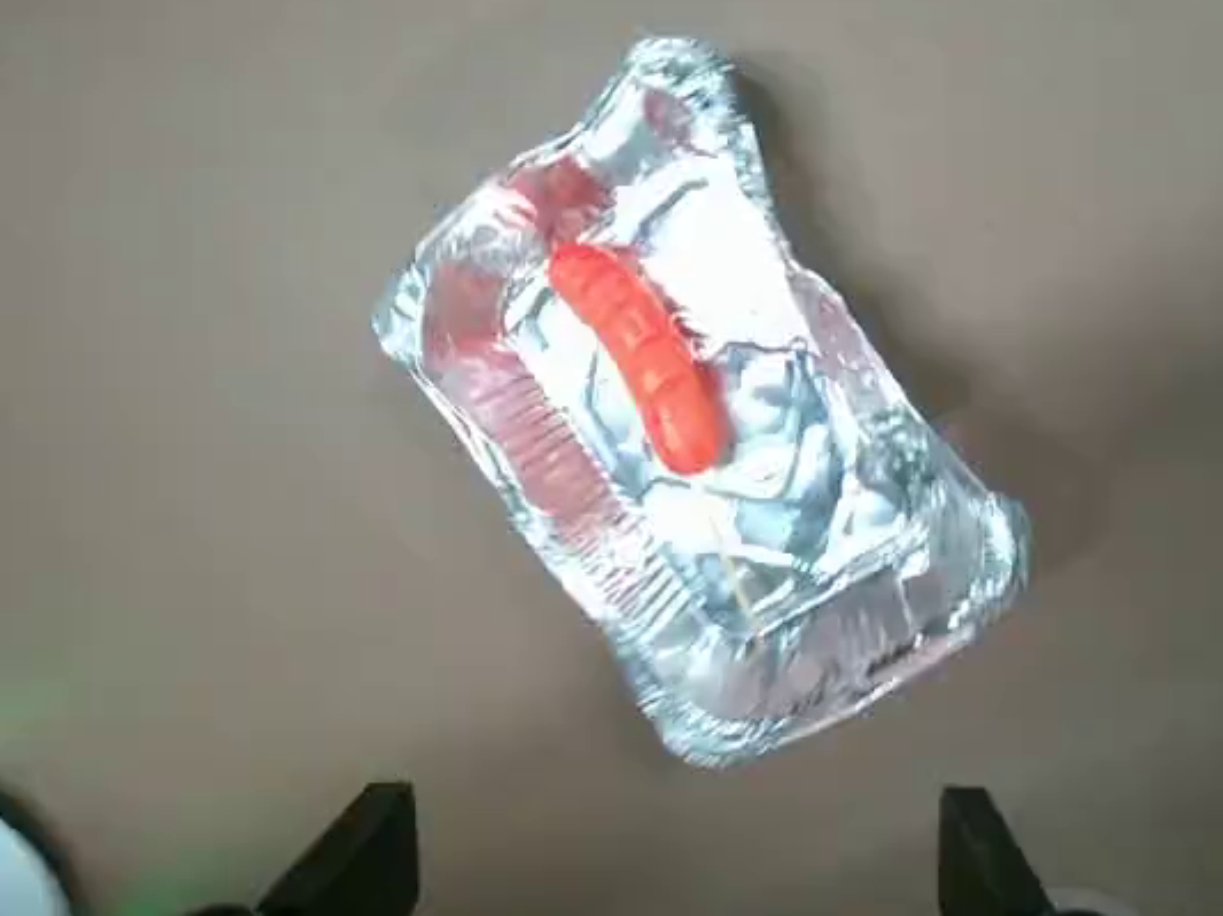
Does a 6 cm opening suffice to grasp the crinkled aluminum foil pan located at (797, 639) across its width?
no
What depth does the camera see the crinkled aluminum foil pan located at (797, 639) at in centimeters?
35.0 cm
how long the crinkled aluminum foil pan located at (797, 639) in real life
[centimeters]
22.7 cm
